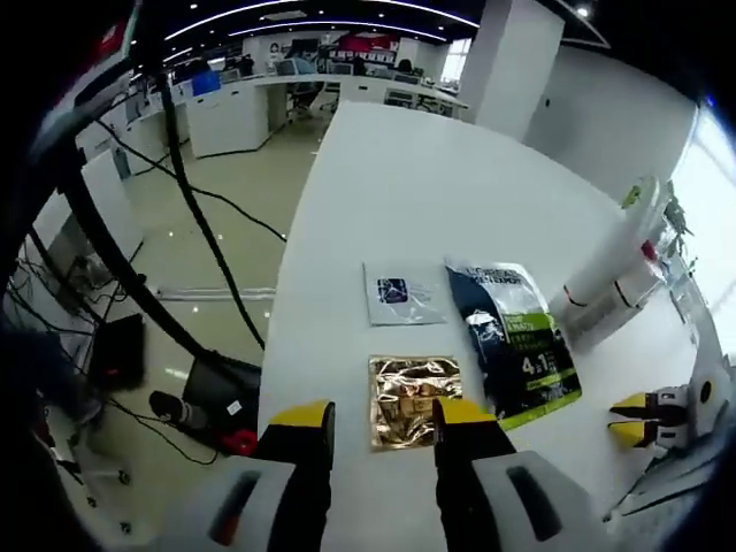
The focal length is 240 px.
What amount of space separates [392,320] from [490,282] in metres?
0.106

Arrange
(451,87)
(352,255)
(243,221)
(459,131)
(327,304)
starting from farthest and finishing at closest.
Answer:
(451,87) > (243,221) > (459,131) > (352,255) > (327,304)

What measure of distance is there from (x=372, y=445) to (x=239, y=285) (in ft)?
3.634

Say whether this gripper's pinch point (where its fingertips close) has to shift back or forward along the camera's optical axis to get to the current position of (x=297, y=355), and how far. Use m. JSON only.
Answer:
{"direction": "forward", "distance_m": 0.023}

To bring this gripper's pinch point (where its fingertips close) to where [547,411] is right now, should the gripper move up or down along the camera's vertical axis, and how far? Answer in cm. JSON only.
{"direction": "down", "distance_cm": 4.6}

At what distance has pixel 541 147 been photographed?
2290mm

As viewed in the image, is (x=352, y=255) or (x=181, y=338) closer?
(x=352, y=255)

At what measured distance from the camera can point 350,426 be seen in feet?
0.413

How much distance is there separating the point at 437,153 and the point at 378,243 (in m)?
0.314

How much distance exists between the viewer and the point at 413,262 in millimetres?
213

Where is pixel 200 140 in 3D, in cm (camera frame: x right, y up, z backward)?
(-176.4, 147.9, -155.2)

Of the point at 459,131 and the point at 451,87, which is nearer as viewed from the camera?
the point at 459,131

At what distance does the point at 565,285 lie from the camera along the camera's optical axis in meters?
0.193

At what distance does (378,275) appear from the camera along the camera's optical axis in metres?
0.198

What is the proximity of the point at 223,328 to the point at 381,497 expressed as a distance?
3.359 feet

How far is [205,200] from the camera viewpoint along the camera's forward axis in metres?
1.333

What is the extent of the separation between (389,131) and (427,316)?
46.1cm

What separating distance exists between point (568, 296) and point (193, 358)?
1131 millimetres

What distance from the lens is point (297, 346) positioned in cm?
15.1

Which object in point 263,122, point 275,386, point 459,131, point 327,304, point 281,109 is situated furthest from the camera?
point 281,109

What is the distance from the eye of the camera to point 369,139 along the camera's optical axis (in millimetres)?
396

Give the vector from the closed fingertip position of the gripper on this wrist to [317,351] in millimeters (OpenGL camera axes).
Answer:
(-38, 11, -28)

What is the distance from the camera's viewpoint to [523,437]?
5.02 inches

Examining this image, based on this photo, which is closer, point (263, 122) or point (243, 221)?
point (243, 221)

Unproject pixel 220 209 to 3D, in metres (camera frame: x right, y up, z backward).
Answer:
(-1.058, 0.538, -1.295)

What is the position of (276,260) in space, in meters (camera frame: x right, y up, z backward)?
(-0.513, 0.151, -1.129)

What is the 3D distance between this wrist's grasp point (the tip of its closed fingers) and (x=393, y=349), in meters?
0.041
